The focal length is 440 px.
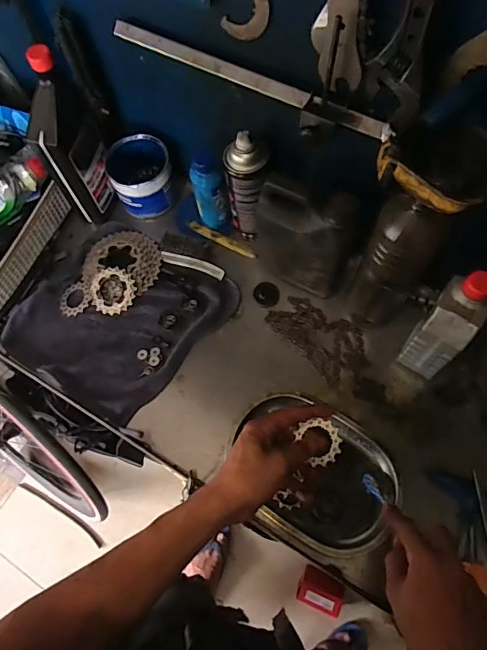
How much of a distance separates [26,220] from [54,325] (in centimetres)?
16.5

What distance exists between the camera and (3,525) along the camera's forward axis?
1.365 metres

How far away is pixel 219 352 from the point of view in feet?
2.136

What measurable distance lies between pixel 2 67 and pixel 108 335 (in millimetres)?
560

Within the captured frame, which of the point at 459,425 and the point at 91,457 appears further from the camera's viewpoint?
the point at 91,457

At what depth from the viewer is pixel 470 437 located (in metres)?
0.579

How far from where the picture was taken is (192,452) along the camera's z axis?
592mm

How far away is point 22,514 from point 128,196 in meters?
1.161

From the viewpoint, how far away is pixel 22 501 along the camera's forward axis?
1398 millimetres

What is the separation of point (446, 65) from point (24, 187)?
23.75 inches

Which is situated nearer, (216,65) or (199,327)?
(216,65)

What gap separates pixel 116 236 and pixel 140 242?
0.164 ft

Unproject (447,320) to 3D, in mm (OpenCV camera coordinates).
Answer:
(233, -5, 506)

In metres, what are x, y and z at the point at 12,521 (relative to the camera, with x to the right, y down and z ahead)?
(-0.715, 0.609, 1.376)

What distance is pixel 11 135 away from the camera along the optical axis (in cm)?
78.9

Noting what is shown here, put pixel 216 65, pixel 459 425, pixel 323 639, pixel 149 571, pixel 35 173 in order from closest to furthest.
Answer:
pixel 149 571, pixel 216 65, pixel 459 425, pixel 35 173, pixel 323 639

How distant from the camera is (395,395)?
2.021ft

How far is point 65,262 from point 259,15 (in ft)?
1.505

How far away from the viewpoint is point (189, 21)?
50.9 centimetres

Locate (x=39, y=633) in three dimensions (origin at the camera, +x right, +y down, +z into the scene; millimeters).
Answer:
(-157, 237, 342)

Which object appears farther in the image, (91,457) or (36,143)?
(91,457)

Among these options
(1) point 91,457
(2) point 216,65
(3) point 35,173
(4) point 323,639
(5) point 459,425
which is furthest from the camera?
(1) point 91,457

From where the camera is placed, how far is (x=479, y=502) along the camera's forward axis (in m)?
0.531
